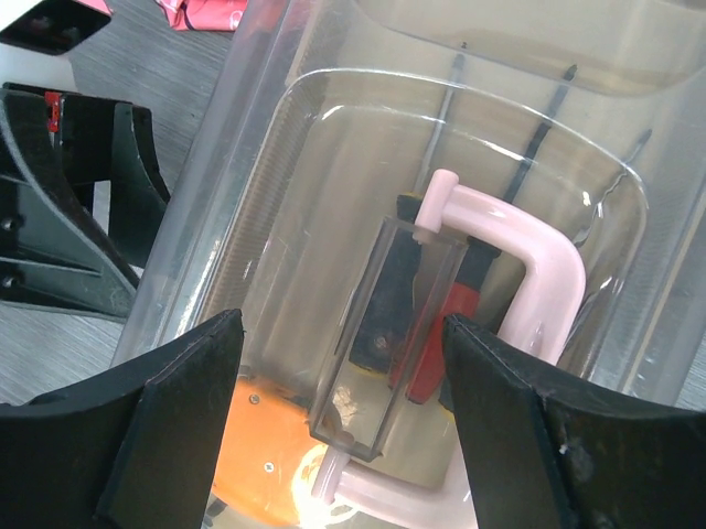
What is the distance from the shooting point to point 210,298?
171 mm

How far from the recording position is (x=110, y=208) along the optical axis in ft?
0.904

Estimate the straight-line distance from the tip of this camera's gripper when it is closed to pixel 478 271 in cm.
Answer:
5.1

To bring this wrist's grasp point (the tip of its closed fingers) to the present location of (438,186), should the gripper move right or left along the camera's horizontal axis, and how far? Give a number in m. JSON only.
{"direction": "right", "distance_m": 0.032}

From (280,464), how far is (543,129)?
186 mm

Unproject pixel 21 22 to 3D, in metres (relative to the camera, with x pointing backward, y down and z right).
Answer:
(-0.197, -0.113, -0.149)

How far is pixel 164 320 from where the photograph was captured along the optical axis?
0.170m

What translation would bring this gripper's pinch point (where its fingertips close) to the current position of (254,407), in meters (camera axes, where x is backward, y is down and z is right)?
(-0.039, 0.042, -0.038)

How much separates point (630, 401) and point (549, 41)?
0.183 meters

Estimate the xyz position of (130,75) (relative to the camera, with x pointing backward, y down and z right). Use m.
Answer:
(-0.395, -0.179, -0.199)

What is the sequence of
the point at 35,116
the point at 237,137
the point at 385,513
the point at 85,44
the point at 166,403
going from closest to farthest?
the point at 166,403, the point at 385,513, the point at 237,137, the point at 35,116, the point at 85,44

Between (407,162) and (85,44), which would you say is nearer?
(407,162)

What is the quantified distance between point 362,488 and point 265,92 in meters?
0.150

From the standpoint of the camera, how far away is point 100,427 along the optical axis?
0.066m

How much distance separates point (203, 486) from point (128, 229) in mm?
212

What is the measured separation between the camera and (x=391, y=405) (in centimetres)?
14.5

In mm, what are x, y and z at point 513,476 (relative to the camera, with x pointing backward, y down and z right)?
(-87, 42, 34)

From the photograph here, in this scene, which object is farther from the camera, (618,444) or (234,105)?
(234,105)

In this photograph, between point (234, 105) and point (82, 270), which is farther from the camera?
point (82, 270)

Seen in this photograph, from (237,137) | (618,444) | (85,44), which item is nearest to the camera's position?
(618,444)

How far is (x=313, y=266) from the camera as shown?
19.8 centimetres

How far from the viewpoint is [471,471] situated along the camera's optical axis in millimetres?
116

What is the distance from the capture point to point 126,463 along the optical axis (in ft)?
0.240

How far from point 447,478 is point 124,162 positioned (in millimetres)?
249

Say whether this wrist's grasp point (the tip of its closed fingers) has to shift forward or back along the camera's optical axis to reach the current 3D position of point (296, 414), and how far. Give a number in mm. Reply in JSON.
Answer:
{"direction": "forward", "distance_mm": 35}

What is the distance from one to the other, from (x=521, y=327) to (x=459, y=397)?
0.103 ft

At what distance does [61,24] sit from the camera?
20.8cm
